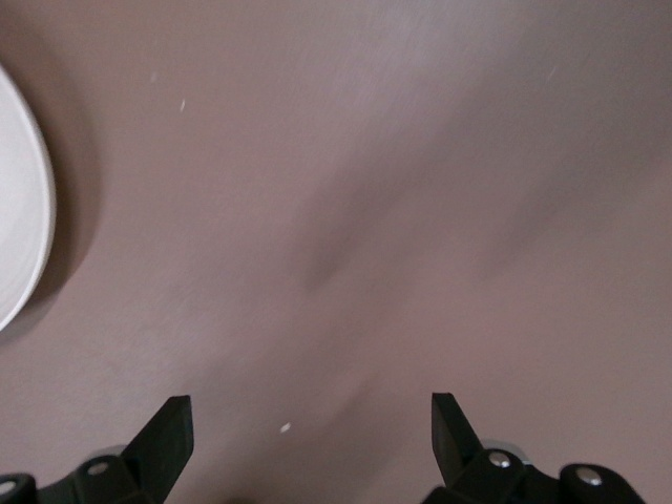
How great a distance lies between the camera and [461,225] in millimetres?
227

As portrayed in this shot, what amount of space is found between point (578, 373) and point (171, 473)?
0.750 feet

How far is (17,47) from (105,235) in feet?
0.35

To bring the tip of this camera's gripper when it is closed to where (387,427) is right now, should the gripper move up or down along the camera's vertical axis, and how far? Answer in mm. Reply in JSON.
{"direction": "down", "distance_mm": 49}

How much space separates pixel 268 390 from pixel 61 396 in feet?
0.43

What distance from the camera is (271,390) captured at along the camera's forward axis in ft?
0.81

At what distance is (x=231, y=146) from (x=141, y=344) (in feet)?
0.43

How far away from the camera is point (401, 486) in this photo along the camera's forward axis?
260mm

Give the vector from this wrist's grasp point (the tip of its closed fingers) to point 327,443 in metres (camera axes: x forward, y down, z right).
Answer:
(0.091, 0.060, 0.004)

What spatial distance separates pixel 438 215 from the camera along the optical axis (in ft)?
0.74

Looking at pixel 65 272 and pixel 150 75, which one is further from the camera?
pixel 65 272

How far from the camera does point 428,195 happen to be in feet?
0.73

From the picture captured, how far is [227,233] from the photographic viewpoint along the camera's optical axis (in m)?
0.23

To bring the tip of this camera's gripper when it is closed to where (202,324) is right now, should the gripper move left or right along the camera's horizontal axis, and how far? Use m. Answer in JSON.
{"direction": "left", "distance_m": 0.070}

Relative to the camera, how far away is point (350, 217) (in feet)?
0.74

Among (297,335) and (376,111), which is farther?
(297,335)

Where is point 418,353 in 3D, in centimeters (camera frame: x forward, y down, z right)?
(24.2, 5.9, 4.8)

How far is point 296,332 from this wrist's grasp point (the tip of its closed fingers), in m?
0.08

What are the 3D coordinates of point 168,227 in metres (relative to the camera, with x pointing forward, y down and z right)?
(0.229, -0.015, -0.096)

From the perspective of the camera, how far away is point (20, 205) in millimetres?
214

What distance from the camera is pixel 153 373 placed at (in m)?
0.25

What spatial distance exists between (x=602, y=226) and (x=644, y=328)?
0.225 feet

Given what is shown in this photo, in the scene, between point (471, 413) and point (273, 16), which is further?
point (471, 413)

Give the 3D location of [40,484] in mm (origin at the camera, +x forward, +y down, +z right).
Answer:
(263, 150, -194)

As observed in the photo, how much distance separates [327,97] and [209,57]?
6.5 centimetres
